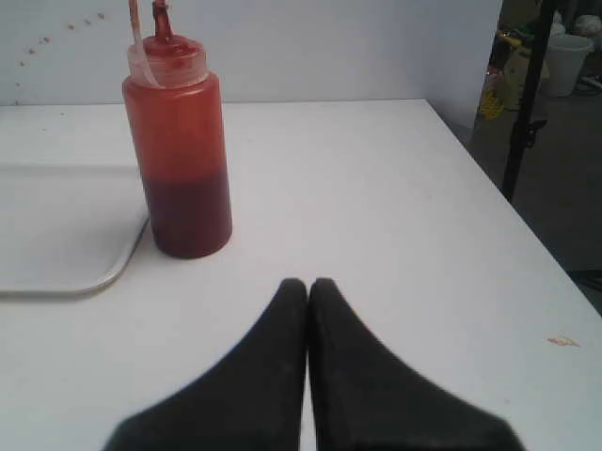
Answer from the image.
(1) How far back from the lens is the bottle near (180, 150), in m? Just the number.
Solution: 0.338
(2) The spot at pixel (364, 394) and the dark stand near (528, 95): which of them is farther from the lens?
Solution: dark stand near (528, 95)
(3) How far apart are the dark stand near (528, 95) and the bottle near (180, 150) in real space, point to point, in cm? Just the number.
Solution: 58.3
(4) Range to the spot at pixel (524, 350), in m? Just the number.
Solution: 0.319
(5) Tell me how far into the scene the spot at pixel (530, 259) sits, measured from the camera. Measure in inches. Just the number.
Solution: 15.8
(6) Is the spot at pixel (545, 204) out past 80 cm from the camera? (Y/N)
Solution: Y
